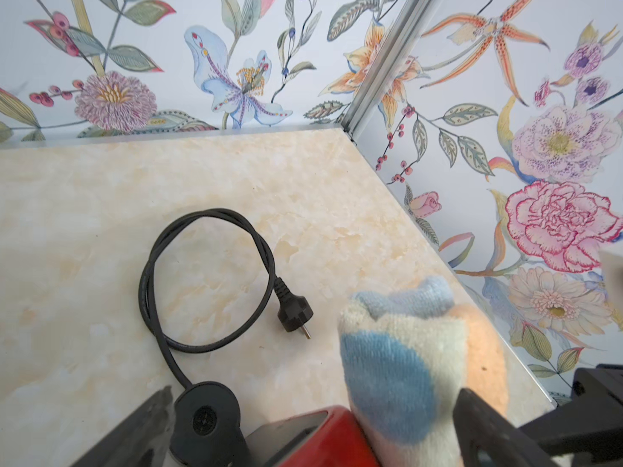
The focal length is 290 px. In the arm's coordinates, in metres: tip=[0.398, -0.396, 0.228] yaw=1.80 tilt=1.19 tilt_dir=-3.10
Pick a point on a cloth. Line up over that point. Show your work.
Cloth: at (402, 372)
Spot straight below the gripper: (215, 456)
Gap right in the image ≈ 0.026 m
Gap up in the image ≈ 0.009 m
Image right, in the arm's axes = (cos(yaw), sin(yaw)) = (cos(1.80), sin(1.80)) = (-0.227, 0.974)
Image up, in the arm's axes = (-sin(yaw), cos(yaw)) = (-0.974, -0.227)
Move = gap right · image right + gap up · image up = 0.026 · (-0.227, 0.974) + 0.009 · (-0.974, -0.227) = (-0.015, 0.023) m
Goal = tip + move = (0.398, -0.396) + (-0.015, 0.023) = (0.383, -0.373) m
Distance to move = √((-0.015)² + 0.023²) = 0.027 m
Lined up before the move (within 0.02 m)? 0.027 ≥ 0.02, so no
